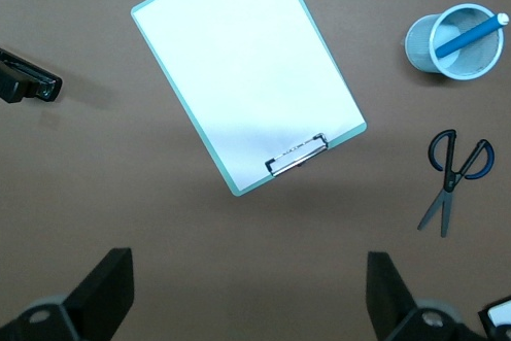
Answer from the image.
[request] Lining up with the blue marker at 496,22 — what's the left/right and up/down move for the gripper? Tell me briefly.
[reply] 26.2 centimeters right and 13.3 centimeters up.
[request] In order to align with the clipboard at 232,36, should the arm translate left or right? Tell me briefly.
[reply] Left, as far as I can tell.
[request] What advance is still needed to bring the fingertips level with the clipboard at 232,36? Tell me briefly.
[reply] Approximately 41.8 centimeters.
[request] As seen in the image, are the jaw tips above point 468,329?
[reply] Yes.
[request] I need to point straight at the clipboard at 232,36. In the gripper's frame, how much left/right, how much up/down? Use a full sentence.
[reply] It's 5.2 centimeters left and 12.5 centimeters up in the gripper's frame.
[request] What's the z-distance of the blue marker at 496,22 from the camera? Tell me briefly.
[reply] About 45.4 centimeters.
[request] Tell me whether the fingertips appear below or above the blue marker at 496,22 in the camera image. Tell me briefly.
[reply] The fingertips appear below the blue marker at 496,22 in the camera image.
